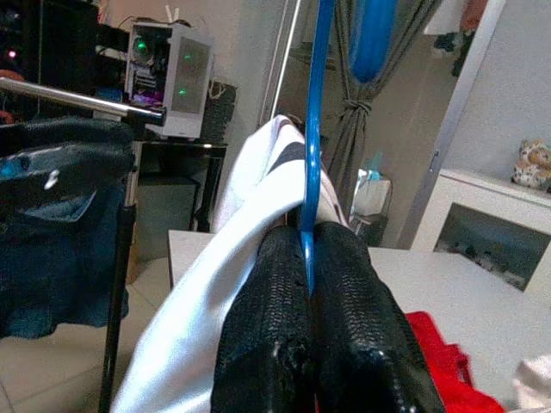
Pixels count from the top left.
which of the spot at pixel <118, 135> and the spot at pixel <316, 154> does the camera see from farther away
spot at pixel <118, 135>

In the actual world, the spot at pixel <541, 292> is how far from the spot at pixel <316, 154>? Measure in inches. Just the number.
43.3

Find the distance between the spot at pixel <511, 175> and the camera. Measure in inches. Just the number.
48.0

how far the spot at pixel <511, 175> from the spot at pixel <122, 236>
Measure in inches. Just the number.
49.9

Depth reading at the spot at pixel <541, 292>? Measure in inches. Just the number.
35.8

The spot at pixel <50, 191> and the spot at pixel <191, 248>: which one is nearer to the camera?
spot at pixel <50, 191>

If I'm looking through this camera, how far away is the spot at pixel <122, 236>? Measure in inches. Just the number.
25.9

